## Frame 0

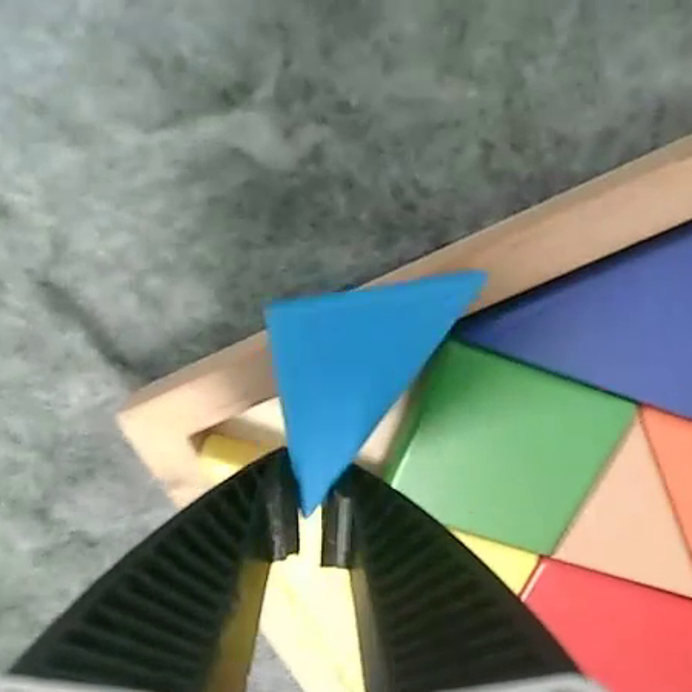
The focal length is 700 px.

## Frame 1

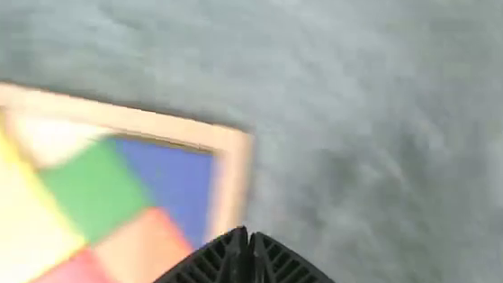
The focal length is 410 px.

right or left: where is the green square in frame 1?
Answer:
Left.
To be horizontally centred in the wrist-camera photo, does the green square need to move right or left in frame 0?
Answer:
Left.
